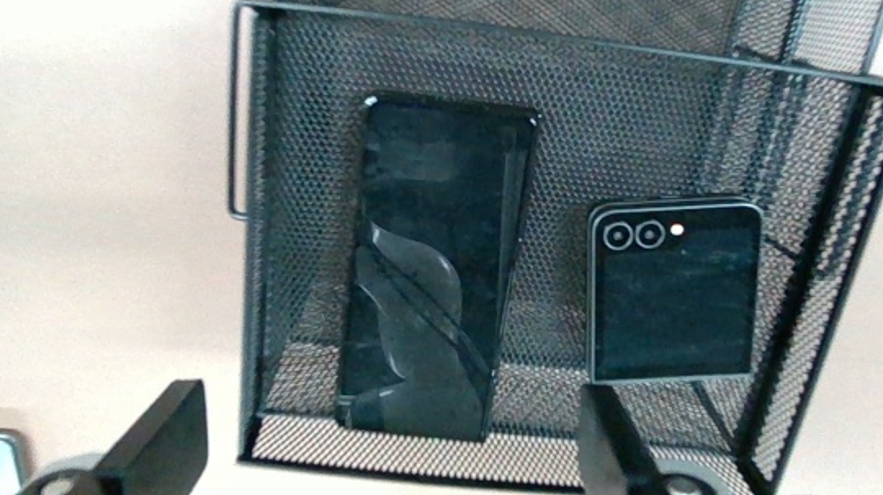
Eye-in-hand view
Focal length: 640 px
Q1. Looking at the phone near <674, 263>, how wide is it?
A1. Somewhere near 73 millimeters.

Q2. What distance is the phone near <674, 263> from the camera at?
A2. Somewhere near 270 millimeters.

